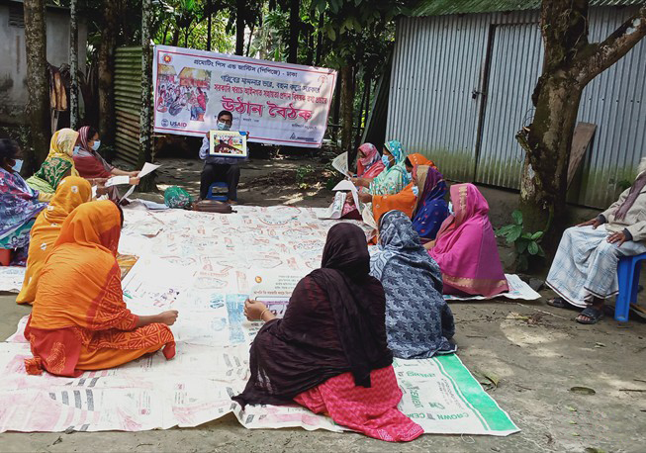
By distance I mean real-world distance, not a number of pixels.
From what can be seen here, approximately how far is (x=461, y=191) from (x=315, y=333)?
283cm

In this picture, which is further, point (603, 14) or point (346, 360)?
point (603, 14)

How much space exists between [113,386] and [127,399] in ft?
0.57

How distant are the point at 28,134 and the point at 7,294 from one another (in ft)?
22.8

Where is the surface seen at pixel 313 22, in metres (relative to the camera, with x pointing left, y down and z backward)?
(0.21, -4.39, -14.17)

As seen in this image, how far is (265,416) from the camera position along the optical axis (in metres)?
3.29

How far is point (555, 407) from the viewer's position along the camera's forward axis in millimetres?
3719

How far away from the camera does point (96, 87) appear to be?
39.7 feet

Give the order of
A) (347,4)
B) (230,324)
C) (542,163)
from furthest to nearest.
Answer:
(347,4) > (542,163) > (230,324)

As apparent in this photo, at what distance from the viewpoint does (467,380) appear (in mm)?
3900

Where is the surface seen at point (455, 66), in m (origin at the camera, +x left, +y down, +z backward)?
(-1.80, -2.17, -8.94)

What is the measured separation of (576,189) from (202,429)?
5.48m

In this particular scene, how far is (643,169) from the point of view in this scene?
5.36 m

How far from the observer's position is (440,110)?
30.2 feet

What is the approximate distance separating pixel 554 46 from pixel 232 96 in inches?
202

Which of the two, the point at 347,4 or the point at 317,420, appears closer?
the point at 317,420

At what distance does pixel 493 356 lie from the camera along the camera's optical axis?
4496 millimetres

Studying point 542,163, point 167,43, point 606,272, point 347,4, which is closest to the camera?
point 606,272

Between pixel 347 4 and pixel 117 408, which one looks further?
pixel 347 4

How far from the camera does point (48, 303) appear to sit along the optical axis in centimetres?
356

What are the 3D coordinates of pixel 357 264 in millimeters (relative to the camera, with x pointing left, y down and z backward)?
(-174, 191, -3314)

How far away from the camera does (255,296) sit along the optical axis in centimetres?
434

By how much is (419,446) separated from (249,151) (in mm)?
11413
